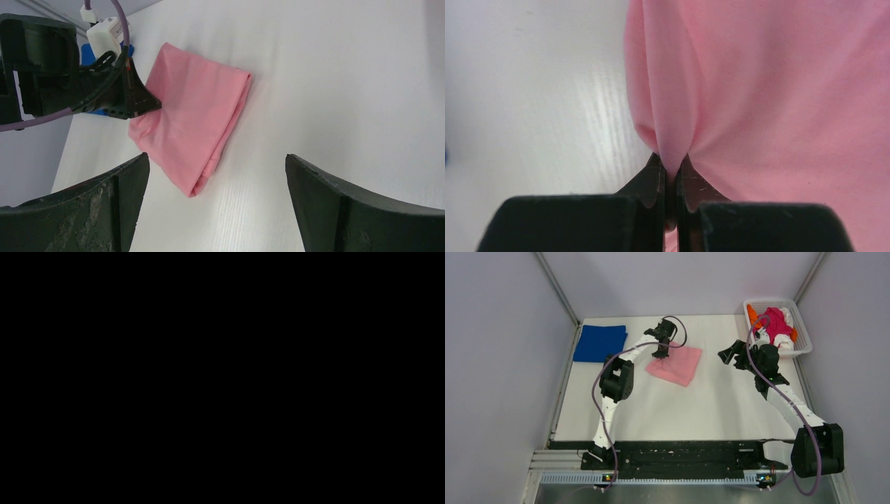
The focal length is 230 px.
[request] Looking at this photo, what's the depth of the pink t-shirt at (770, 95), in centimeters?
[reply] 13.6 cm.
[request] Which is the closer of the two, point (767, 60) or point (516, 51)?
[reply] Point (767, 60).
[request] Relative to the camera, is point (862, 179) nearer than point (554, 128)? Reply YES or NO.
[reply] YES.
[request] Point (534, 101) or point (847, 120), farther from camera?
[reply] Point (534, 101).
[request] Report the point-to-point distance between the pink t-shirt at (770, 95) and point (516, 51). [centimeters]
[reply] 17.5 cm.
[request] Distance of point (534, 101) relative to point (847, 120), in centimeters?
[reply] 21.4 cm.
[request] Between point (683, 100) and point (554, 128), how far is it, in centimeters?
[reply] 11.0 cm.
